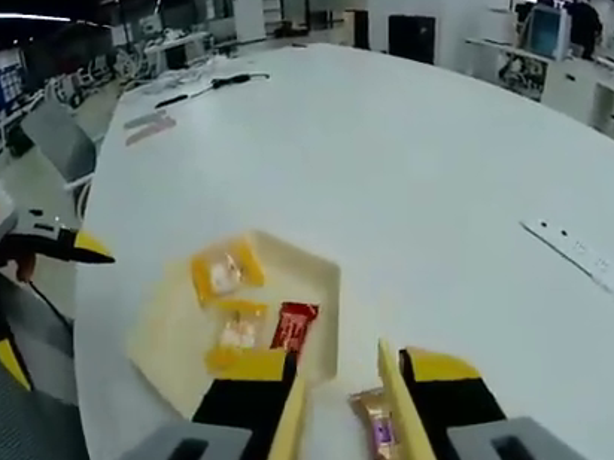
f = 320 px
**Question:** Tell me the distance from the viewpoint to the surface at (260,58). I need it in centimeters. Just the number.
**Answer:** 138.8

**Question:** The surface at (538,15) and the surface at (181,313): which one is nearer to the camera?
**Answer:** surface at (181,313)

**Question:** how about the surface at (346,185), is it farther than 70 centimeters from the camera
Yes or no?
**Answer:** no

**Question:** From the camera's point of view, which is nearer: the surface at (266,203) or the surface at (573,296)?
**Answer:** surface at (573,296)

**Question:** Work out how far the surface at (426,265) is from the camera's viewpoint. I need it in centimeters. Just the number.
**Answer:** 32.7

**Question:** how far is it the surface at (181,313) to the surface at (426,265)
I need it in centimeters. Just the number.
**Answer:** 27.2

**Question:** Estimate the real-world distance between the surface at (573,296) and the surface at (266,203). I need it in centimeters. Just the number.
**Answer:** 42.2

